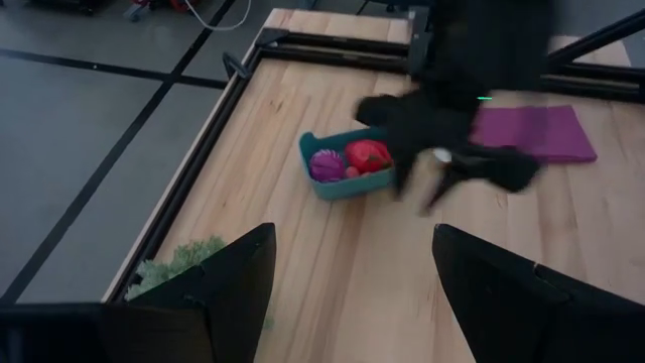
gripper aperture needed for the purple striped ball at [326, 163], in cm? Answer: 5.2 cm
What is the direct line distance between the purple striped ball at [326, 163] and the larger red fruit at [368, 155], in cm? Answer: 6.4 cm
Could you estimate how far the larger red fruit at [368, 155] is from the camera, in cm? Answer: 48.0 cm
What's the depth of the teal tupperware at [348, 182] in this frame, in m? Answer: 0.447 m
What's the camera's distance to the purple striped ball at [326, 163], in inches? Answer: 18.6 in
